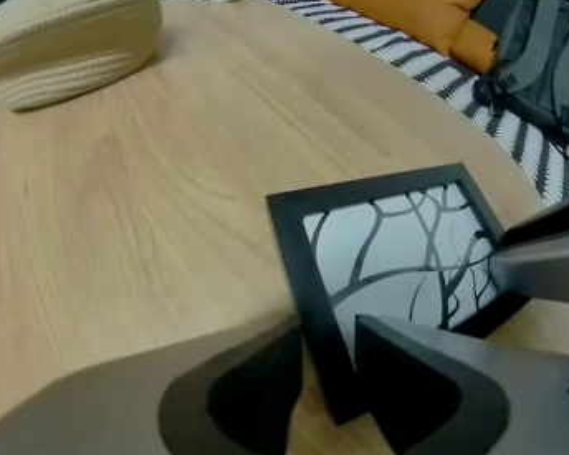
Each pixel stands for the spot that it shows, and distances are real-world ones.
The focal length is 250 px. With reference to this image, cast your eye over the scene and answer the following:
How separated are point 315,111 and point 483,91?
488 mm

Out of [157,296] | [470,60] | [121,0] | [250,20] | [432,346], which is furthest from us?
[470,60]

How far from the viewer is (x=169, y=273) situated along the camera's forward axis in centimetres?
13.0

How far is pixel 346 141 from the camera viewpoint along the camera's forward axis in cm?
18.8

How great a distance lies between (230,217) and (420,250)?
116 mm

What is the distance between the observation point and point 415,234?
13.7 centimetres

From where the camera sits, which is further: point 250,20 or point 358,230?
point 250,20

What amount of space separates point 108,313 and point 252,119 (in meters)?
0.16

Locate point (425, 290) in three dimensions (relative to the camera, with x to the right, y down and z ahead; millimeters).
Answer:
(77, 37, 125)

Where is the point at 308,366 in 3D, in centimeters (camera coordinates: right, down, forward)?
(1.0, 7.0, 11.8)

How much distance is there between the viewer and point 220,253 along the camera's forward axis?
13.7cm

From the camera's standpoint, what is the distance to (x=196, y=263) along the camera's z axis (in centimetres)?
13.3

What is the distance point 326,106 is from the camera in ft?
0.69

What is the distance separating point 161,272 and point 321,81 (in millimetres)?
228

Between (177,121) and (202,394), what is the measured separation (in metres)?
0.19

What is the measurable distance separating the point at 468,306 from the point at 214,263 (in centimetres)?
14.7

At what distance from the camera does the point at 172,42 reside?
0.26 meters

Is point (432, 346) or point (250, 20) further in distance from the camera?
point (250, 20)

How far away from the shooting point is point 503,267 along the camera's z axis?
11.1 centimetres

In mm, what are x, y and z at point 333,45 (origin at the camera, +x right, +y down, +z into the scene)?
(62, -253, 287)

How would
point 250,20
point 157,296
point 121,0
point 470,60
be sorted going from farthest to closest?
point 470,60, point 250,20, point 121,0, point 157,296

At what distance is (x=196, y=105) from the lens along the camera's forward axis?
197mm

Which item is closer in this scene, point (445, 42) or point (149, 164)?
point (149, 164)
